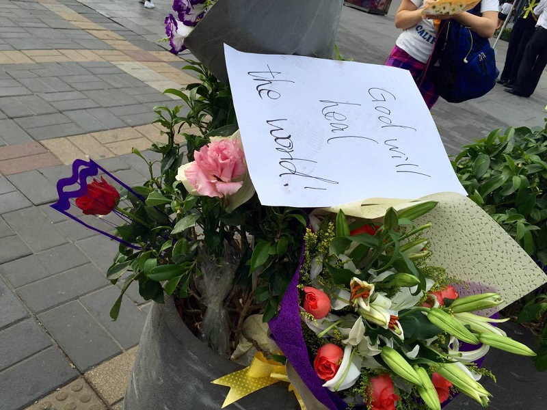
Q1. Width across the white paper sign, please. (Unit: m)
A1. 0.213

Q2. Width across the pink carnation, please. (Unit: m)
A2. 0.086

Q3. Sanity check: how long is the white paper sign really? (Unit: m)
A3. 0.349

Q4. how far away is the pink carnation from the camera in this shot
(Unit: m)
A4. 0.985

